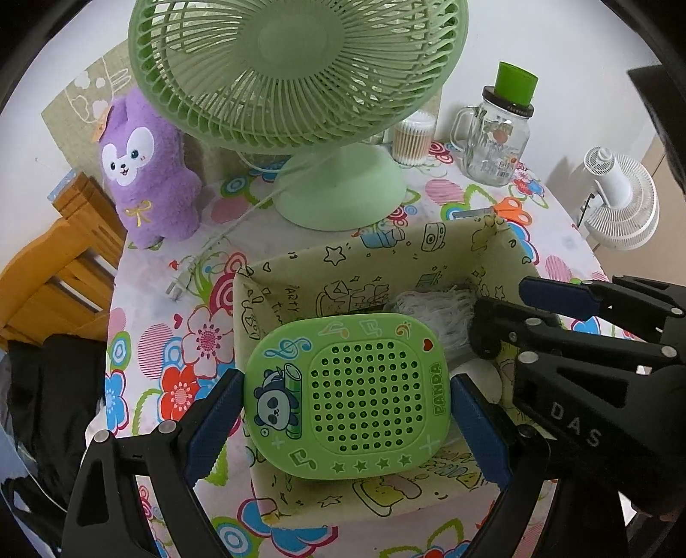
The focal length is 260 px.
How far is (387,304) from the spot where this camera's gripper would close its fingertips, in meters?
0.089

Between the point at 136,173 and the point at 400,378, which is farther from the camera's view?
the point at 136,173

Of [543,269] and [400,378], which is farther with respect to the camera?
[543,269]

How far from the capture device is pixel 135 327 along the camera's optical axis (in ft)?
0.801

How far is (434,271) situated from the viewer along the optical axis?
19.1 centimetres

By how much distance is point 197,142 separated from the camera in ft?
0.923

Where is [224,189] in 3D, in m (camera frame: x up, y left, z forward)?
(0.164, 0.179, 0.337)

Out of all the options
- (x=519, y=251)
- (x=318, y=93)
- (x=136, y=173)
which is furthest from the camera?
(x=136, y=173)

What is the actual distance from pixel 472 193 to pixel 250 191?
1.010 feet

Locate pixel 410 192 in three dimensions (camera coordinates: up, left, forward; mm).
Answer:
(139, -83, 313)

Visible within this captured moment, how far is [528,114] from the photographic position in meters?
0.206

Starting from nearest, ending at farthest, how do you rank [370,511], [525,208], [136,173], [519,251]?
[370,511]
[519,251]
[136,173]
[525,208]

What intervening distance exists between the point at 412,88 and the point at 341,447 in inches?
8.17

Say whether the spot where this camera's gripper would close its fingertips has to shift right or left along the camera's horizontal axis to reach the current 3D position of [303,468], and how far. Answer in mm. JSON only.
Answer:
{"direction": "left", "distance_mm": 18}

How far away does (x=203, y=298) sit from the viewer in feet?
0.842

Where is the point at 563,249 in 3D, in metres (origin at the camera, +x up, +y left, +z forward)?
(0.070, -0.303, 0.269)

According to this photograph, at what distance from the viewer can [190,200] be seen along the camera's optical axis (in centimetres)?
27.2

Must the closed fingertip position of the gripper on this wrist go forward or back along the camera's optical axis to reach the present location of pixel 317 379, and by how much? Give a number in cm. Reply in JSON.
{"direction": "back", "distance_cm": 2.5}

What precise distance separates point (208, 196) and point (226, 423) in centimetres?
35.6

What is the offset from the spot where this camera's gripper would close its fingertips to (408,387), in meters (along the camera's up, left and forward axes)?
(-0.002, -0.027, -0.025)

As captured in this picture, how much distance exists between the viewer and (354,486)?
12.5cm

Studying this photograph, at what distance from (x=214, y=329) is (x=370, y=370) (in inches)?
7.65

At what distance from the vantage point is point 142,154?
7.68 inches

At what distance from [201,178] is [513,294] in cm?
42.9

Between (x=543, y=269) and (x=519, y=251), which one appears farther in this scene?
(x=543, y=269)

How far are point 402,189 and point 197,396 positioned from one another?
0.329 meters

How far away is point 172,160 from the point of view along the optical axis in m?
0.226
